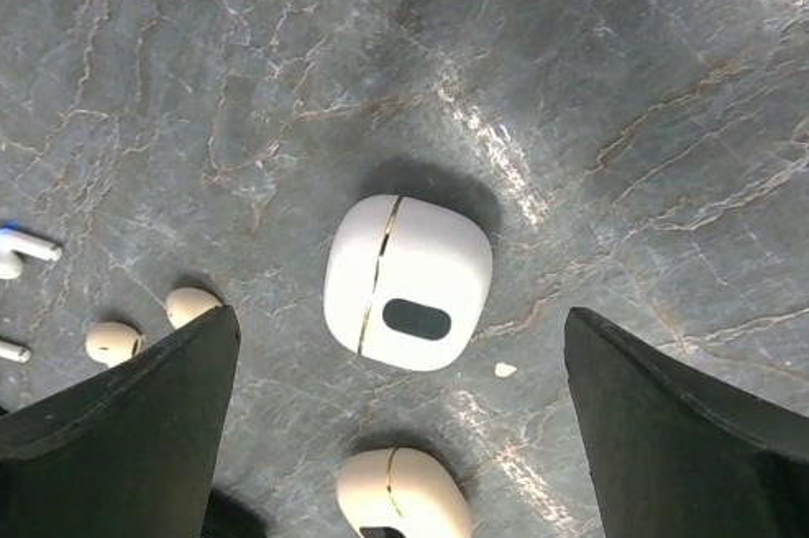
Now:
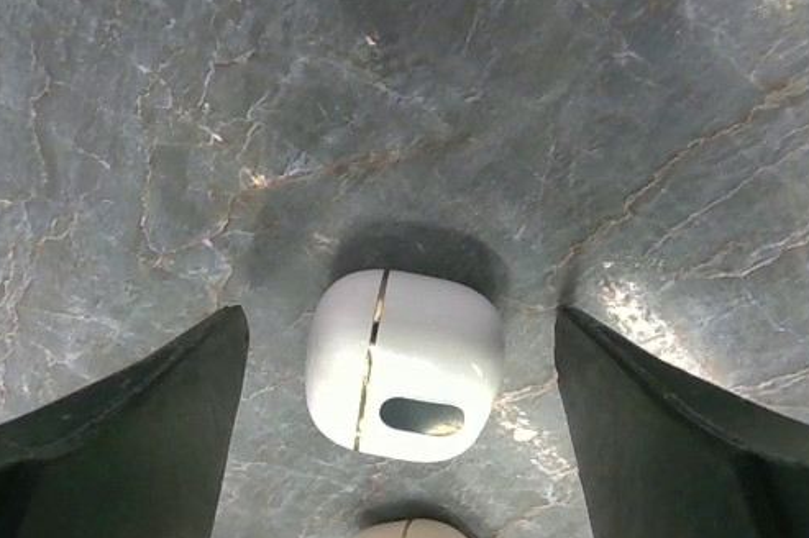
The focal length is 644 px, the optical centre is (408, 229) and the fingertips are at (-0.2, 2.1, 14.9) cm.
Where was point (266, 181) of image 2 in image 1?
[314, 113]
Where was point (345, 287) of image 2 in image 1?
[364, 209]
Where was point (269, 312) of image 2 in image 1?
[301, 232]
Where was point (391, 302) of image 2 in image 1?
[401, 225]
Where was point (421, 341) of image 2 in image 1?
[423, 266]
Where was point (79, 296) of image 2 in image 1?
[147, 204]
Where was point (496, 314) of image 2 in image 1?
[488, 247]
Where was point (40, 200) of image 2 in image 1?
[131, 116]
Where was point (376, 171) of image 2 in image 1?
[402, 111]
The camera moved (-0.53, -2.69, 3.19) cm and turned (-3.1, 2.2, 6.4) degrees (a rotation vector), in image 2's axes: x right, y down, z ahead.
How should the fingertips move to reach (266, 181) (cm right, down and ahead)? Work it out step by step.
In image 1: (314, 113)
Lens distortion: small
Corrected for the turn = (314, 113) rotated by (3.1, -2.2, -6.4) degrees = (273, 89)
Disparity in y = 89 - 181 = -92 px
Pixels from centre = 89 - 229 = -140 px
Depth = (focal length * move down - pixels from centre * move ahead) / disparity = (644 * (-2.69) - (-140) * 3.19) / (-92) = (-1732.36 - (-446.6)) / (-92) = -1285.76 / (-92) = 14.0 cm
Right of the camera = (x - centre x) * depth / focal length = (266 - 408) * 14.0 / 644 = -3.1 cm
Down from the camera = (y - centre y) * depth / focal length = (181 - 229) * 14.0 / 644 = -1.0 cm
From the fingertips = (right, down, depth) - fingertips = (-3.1, -1.0, 14.0) - (-0.2, 2.1, 14.9) = (-2.9, -3.1, -0.9) cm
If I closed now, would that point be between the fingertips? no
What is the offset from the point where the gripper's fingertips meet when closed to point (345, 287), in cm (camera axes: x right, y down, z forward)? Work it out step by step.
In image 1: (364, 209)
Lens distortion: small
Corrected for the turn = (364, 209) rotated by (3.1, -2.2, -6.4) degrees = (335, 180)
Disparity in y = 180 - 287 = -107 px
Pixels from centre = 180 - 229 = -49 px
Depth = (focal length * move down - pixels from centre * move ahead) / disparity = (644 * (-2.69) - (-49) * 3.19) / (-107) = (-1732.36 - (-156.31)) / (-107) = -1576.05 / (-107) = 14.7 cm
Right of the camera = (x - centre x) * depth / focal length = (345 - 408) * 14.7 / 644 = -1.4 cm
Down from the camera = (y - centre y) * depth / focal length = (287 - 229) * 14.7 / 644 = 1.3 cm
From the fingertips = (right, down, depth) - fingertips = (-1.4, 1.3, 14.7) - (-0.2, 2.1, 14.9) = (-1.2, -0.8, -0.2) cm
If I closed now, would that point be between the fingertips? yes
